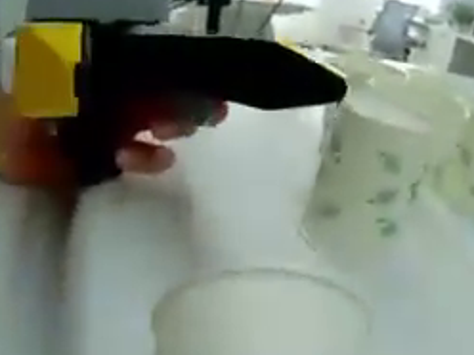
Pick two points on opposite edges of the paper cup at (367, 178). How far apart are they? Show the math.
Physical span ≈ 5.6 cm
Opposite edges: (322, 161), (414, 197)
Span in the image = √((414 - 322)² + (197 - 161)²) = 99 px
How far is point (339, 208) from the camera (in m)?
0.223
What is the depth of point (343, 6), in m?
4.037
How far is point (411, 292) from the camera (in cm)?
21.5
